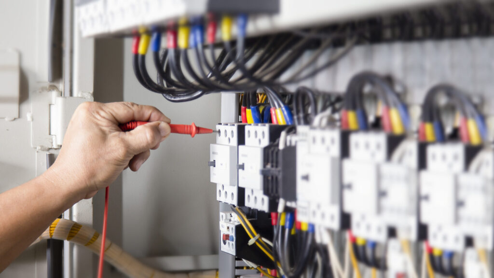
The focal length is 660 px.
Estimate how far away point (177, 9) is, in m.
0.49
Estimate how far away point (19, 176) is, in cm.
94.7
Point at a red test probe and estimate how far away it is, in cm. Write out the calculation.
Location: (172, 127)
Endpoints: (118, 124), (213, 132)
Size in the image = √((213 − 118)² + (132 − 124)²) = 95 px
Actual size ≈ 10.2 cm
Depth = focal length × actual size / size in the image = 660 × 10.2 / 95 = 70.9 cm
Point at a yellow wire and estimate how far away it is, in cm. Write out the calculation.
Location: (253, 236)
Endpoints: (235, 207), (273, 261)
Size in the image = √((273 − 235)² + (261 − 207)²) = 66 px
Actual size ≈ 7.4 cm
Depth = focal length × actual size / size in the image = 660 × 7.4 / 66 = 74.0 cm
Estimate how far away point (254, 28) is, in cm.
50.2
